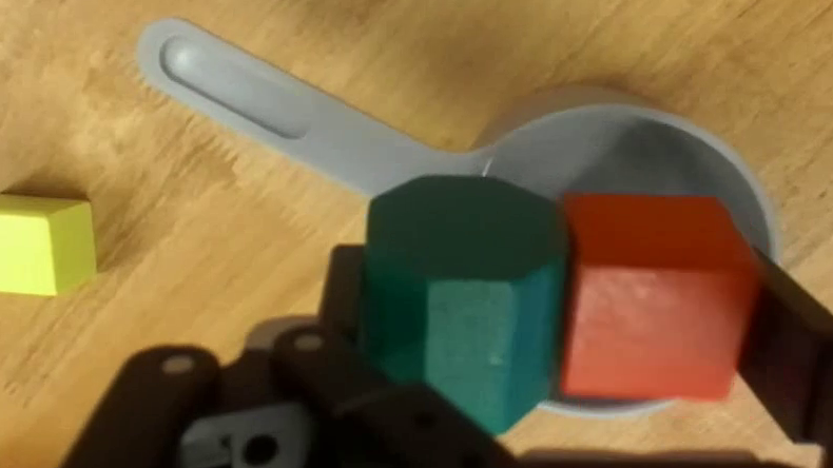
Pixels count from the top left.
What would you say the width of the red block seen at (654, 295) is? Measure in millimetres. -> about 34 millimetres
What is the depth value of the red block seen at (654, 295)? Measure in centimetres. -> about 14.1 centimetres
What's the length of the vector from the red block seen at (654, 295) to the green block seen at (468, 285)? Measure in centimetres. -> about 3.6 centimetres
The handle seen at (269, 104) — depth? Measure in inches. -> about 7.5 inches
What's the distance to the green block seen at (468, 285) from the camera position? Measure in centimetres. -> about 13.1 centimetres
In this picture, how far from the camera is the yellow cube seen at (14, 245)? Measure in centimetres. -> about 24.1 centimetres
